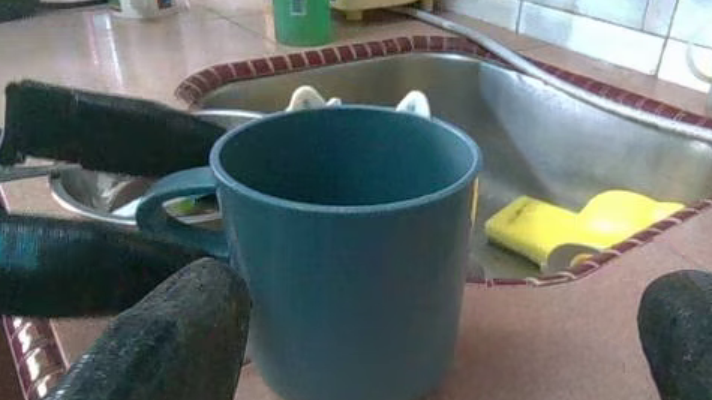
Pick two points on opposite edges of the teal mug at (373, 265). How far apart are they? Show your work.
Actual size ≈ 10.8 cm
Edges: (254, 121), (451, 360)
Size in pixels = √((451 − 254)² + (360 − 121)²) = 310 px
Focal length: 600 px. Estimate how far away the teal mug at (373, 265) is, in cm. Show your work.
Distance from the camera = focal length × actual size ÷ size in pixels = 600 × 10.8 ÷ 310 = 20.9 cm
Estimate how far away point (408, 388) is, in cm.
20.5
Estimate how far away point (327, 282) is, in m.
0.168
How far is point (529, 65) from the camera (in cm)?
61.1
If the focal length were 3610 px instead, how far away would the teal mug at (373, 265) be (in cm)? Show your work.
Distance from the camera = focal length × actual size ÷ size in pixels = 3610 × 10.8 ÷ 310 = 125.8 cm
